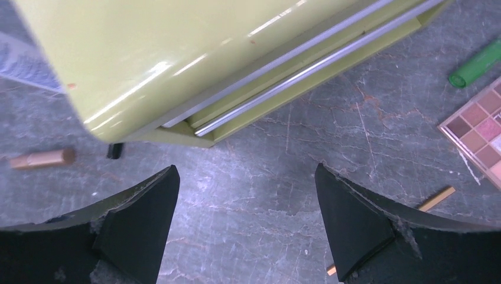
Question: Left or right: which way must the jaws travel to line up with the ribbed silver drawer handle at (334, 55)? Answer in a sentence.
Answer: Relative to the end effector, the ribbed silver drawer handle at (334, 55) falls on the right.

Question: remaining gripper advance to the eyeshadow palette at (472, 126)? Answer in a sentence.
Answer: Along the gripper's pointing direction, the eyeshadow palette at (472, 126) lies ahead of the fingertips by 9.1 cm.

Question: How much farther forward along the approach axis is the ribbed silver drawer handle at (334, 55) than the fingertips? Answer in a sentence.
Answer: Ignoring sideways offset, the ribbed silver drawer handle at (334, 55) is ahead of the fingertips along the tool axis by 10.9 cm.

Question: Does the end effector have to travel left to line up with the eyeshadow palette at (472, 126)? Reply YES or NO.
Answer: NO.

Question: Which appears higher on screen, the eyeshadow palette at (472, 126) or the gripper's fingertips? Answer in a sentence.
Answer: In the picture, the eyeshadow palette at (472, 126) appears higher than the gripper's fingertips.

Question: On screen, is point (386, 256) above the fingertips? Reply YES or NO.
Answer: NO.

